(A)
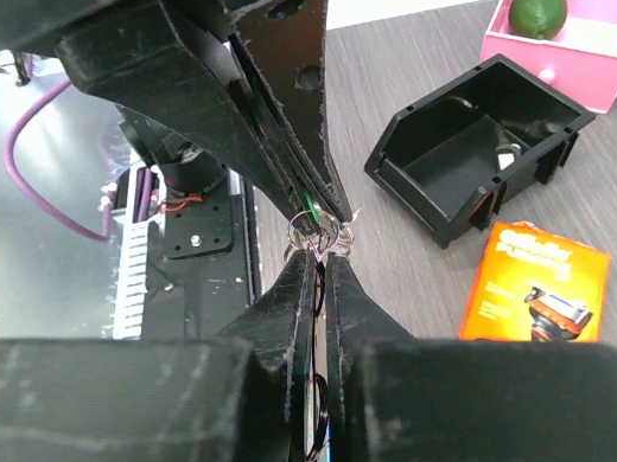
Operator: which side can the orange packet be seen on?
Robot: right
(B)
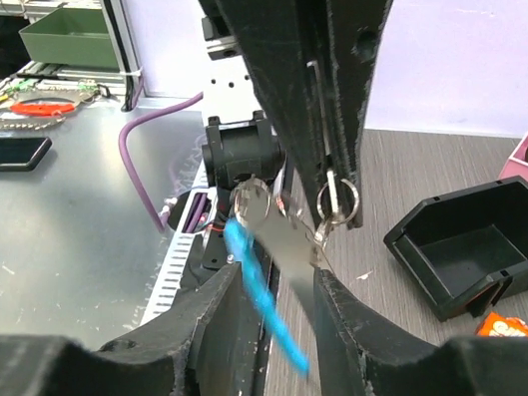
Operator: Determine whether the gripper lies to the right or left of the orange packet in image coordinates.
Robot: left
